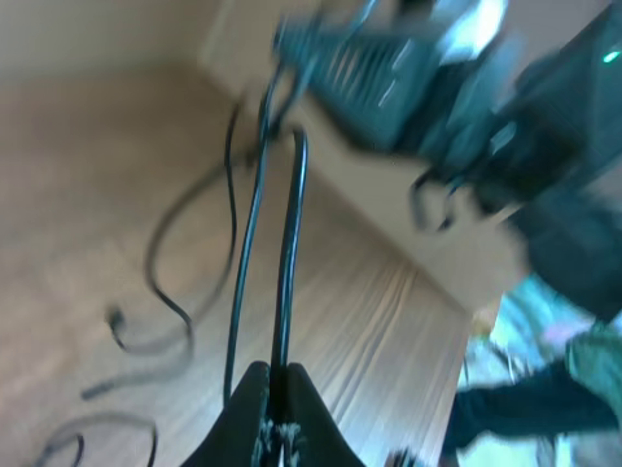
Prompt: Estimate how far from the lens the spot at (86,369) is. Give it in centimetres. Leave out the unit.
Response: 39.1

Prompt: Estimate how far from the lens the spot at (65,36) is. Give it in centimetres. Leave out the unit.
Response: 60.2

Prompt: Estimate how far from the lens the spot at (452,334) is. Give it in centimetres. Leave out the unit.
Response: 77.8

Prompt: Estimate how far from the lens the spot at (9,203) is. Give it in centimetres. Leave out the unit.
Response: 45.3

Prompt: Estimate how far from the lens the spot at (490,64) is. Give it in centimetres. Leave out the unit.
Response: 21.1

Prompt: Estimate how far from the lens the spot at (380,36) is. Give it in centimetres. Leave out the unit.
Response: 21.6

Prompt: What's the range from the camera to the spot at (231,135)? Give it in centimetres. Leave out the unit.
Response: 79.2

